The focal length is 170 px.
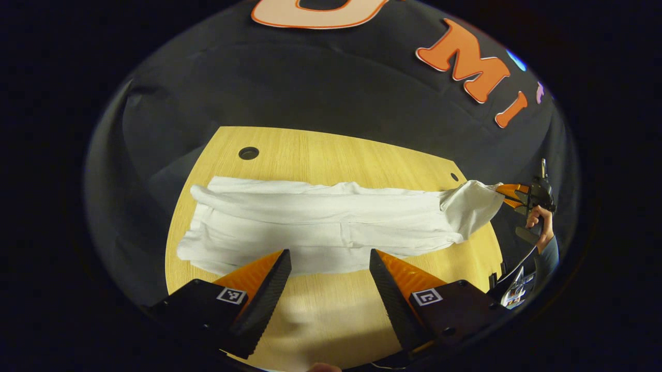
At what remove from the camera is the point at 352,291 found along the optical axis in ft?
0.813

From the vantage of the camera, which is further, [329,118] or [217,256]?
[329,118]

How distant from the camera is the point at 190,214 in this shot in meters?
0.239

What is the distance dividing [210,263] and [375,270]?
9.96 inches

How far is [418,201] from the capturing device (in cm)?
44.3

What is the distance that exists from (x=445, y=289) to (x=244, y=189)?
1.184 feet

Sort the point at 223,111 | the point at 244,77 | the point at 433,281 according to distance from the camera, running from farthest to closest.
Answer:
the point at 223,111 → the point at 244,77 → the point at 433,281

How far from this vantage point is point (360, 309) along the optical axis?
0.224m

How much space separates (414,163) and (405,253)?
17.33 inches

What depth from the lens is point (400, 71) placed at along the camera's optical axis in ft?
0.990

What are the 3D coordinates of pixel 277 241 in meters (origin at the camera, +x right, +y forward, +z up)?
(-0.092, 0.266, -0.103)

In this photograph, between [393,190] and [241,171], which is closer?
[241,171]

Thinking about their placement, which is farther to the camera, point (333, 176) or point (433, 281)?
point (333, 176)

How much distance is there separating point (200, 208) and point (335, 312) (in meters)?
0.335

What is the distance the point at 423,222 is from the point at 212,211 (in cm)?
50.8

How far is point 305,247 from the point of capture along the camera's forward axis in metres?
0.274

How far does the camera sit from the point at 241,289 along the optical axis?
7.4 cm

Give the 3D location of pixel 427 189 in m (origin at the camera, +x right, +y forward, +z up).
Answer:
(0.343, 0.509, -0.003)

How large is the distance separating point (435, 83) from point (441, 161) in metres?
0.519

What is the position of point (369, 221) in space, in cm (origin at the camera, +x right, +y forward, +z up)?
(8.7, 35.2, -8.1)

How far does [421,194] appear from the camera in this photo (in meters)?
0.471

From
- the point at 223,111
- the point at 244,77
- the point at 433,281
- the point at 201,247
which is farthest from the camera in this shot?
the point at 223,111

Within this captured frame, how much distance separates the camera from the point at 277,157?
416mm
